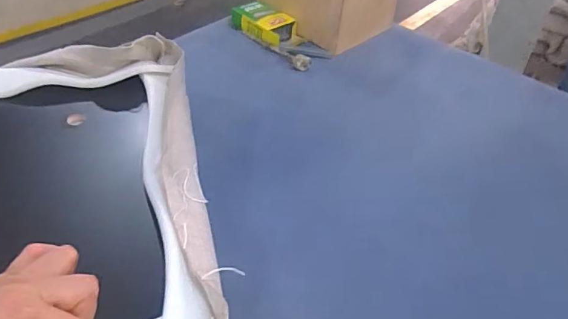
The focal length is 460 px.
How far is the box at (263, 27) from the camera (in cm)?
88.3
